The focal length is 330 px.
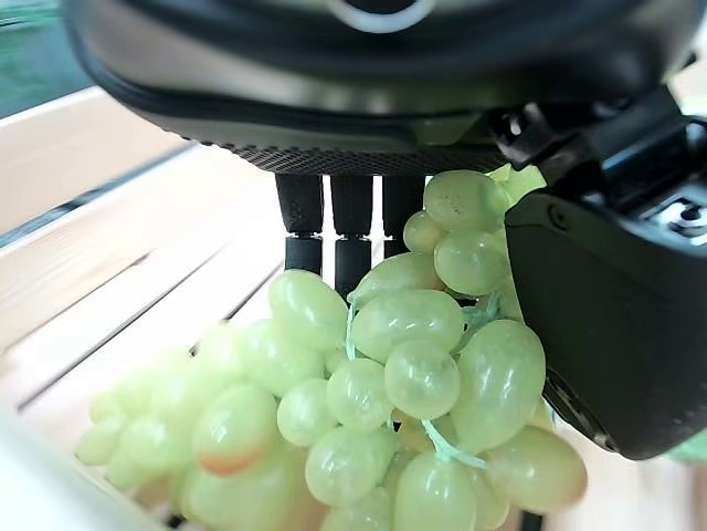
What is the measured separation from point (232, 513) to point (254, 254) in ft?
0.708

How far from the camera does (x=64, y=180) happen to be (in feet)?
0.766

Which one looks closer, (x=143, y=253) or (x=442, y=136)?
(x=442, y=136)

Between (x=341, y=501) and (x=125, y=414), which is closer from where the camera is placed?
(x=341, y=501)

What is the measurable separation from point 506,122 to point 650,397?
0.181 ft

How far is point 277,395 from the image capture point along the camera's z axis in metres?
0.094

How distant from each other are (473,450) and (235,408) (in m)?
0.063

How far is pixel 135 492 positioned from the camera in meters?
0.113

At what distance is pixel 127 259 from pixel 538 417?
31.6 centimetres

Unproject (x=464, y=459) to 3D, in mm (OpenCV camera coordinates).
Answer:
(22, 44, 82)

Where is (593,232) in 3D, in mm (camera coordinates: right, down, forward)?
(35, -7, 54)

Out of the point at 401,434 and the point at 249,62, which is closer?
the point at 249,62

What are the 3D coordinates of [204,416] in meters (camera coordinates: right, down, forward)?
(-0.047, 0.039, 0.095)

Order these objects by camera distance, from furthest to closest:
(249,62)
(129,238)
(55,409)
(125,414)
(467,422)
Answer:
(129,238) → (55,409) → (125,414) → (467,422) → (249,62)

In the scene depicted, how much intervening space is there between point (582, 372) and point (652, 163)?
0.042 meters

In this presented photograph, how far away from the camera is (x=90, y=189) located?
24.8 centimetres

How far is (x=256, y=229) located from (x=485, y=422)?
0.916ft

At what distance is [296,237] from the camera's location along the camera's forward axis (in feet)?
0.436

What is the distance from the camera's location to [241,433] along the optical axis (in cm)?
9.0

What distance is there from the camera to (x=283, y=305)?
96 mm

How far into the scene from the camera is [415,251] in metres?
0.106

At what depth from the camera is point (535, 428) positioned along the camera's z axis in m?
0.085

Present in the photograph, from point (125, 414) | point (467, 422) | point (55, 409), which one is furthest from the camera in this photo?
point (55, 409)
